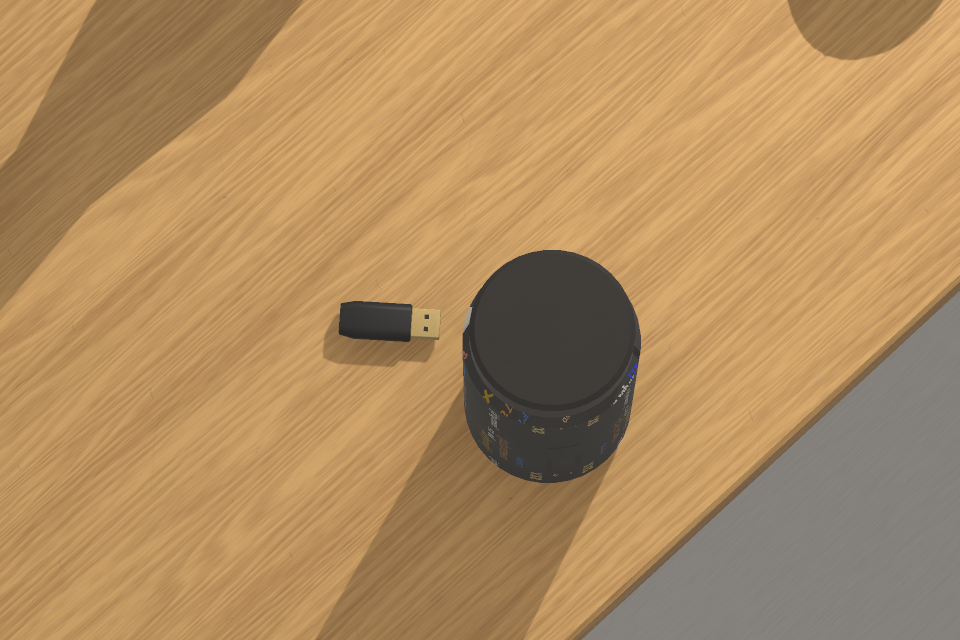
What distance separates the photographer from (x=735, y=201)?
63.60 inches

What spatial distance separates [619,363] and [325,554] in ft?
0.596

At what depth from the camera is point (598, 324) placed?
57.82 inches

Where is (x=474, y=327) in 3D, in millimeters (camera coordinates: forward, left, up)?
(1469, 2, -3)

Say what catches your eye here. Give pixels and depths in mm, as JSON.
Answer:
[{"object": "USB stick", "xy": [388, 321], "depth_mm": 1594}]

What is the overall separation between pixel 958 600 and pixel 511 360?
0.923 metres

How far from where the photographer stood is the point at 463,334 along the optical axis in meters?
1.488

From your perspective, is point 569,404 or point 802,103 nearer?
point 569,404

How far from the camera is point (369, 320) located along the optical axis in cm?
159.4

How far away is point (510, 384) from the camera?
146.3 centimetres

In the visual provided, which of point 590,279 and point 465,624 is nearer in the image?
point 590,279

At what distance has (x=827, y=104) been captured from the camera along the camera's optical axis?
1.626 m

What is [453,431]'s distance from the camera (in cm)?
159.2

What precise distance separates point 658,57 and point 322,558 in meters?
0.257

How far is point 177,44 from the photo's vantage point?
1633 millimetres

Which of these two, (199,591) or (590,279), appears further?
(199,591)

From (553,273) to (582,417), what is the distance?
0.057 meters

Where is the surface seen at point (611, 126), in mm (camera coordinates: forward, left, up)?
(1624, -56, 82)
